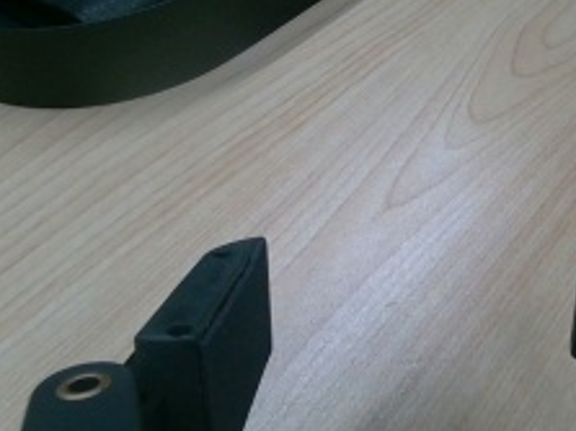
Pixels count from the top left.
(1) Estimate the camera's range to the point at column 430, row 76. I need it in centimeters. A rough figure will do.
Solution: 20 cm
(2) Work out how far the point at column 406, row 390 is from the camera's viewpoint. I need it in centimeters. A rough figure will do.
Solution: 13 cm
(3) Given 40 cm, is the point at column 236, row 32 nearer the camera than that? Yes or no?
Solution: yes
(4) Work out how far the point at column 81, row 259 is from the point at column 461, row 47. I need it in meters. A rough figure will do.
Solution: 0.15 m
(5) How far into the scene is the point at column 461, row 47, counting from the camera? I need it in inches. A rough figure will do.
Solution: 8 in
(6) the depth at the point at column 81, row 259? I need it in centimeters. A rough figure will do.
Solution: 17 cm
